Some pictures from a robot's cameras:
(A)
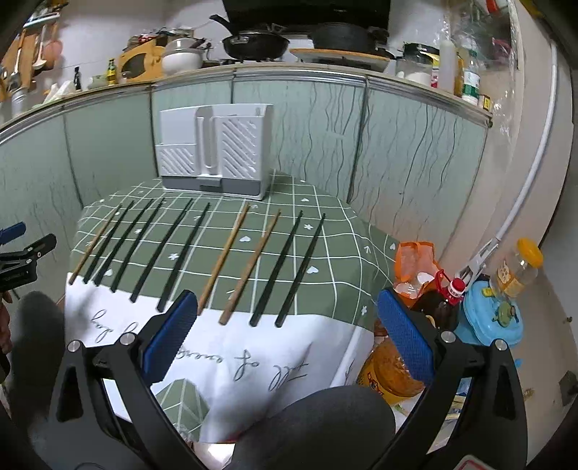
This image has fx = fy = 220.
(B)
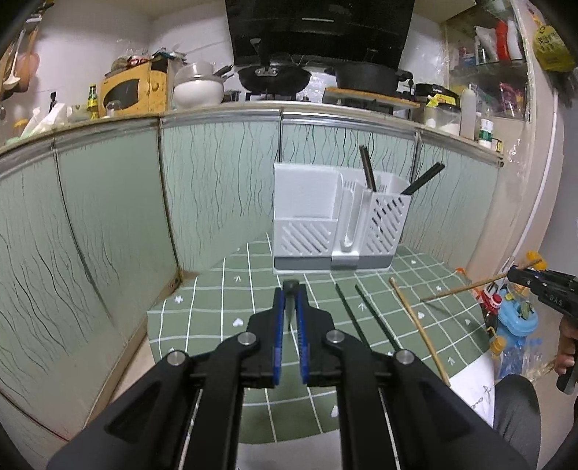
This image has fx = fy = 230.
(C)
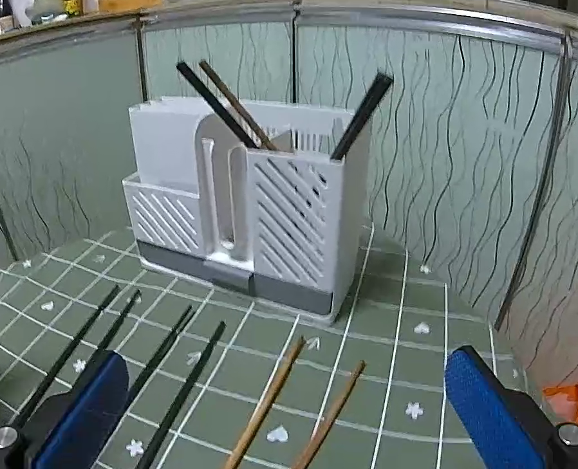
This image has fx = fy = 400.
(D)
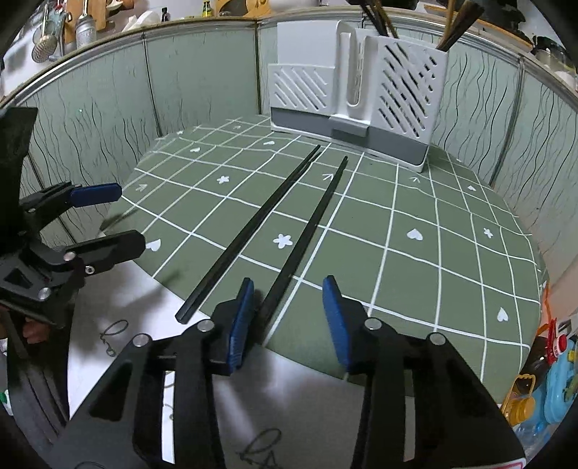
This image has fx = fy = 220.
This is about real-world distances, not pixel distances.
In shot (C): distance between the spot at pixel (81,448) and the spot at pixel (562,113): 23.5 inches.
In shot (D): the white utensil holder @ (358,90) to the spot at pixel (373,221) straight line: 6.9 inches.
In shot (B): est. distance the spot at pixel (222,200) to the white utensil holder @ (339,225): 20.6 inches.
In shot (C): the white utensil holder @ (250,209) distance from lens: 13.4 inches.
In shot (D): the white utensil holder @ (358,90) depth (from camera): 8.9 inches.
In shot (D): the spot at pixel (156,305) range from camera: 4.9 inches.
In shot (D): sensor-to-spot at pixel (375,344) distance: 2.8 inches.
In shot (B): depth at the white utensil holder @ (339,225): 14.6 inches.
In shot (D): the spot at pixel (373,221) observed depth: 6.9 inches.
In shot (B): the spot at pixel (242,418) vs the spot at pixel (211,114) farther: The spot at pixel (211,114).
